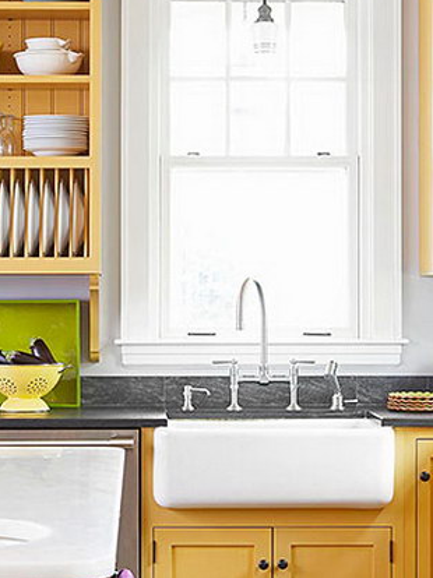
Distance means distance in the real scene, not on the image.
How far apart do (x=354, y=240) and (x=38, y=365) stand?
1295mm

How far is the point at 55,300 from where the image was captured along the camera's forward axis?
4.88 meters

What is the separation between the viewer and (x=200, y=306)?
5000 millimetres

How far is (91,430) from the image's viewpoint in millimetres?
4308

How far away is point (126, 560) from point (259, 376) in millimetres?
923

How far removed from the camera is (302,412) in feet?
15.4

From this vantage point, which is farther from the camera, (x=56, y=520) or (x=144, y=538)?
(x=144, y=538)

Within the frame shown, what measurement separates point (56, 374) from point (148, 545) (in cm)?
69

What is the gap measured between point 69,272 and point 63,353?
1.28ft

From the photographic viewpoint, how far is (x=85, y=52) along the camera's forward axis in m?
4.90

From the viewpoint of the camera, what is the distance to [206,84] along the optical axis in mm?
4997

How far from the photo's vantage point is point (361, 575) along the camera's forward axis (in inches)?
173

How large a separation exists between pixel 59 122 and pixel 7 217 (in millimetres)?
384

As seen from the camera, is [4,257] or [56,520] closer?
[56,520]

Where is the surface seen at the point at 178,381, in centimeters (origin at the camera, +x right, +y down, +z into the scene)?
(-14, 34, 492)

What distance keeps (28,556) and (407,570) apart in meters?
2.72

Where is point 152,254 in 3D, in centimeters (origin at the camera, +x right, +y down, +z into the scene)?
(-24, -13, 495)

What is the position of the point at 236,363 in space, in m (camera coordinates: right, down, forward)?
(0.07, 0.27, 4.82)

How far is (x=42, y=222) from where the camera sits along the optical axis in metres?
4.65

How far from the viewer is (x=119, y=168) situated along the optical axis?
4954mm
